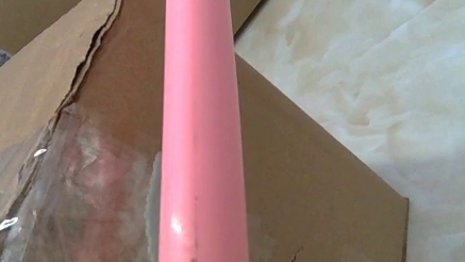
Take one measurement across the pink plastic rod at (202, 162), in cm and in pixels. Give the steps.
Real size ~ 1.2 cm
Edge pixels: (163, 162), (242, 162)
Size in the image = 242 - 163 = 79 px
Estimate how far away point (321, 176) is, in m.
0.15
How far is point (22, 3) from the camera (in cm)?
28.2
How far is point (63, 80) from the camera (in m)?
0.09
